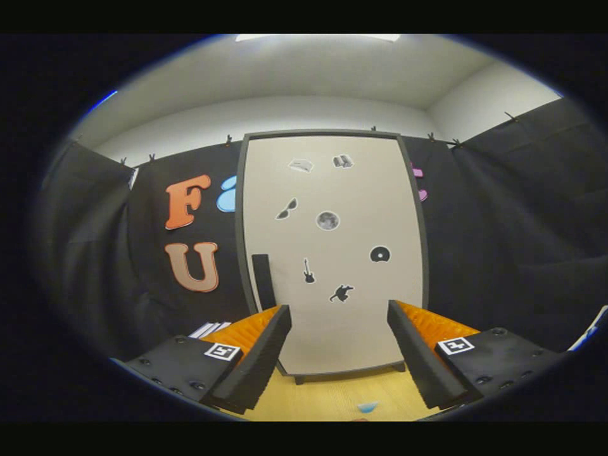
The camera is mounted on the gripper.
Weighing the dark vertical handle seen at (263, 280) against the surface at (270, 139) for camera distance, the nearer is the dark vertical handle seen at (263, 280).
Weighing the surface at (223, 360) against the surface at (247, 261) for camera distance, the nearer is the surface at (223, 360).
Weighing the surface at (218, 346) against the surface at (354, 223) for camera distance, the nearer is the surface at (218, 346).
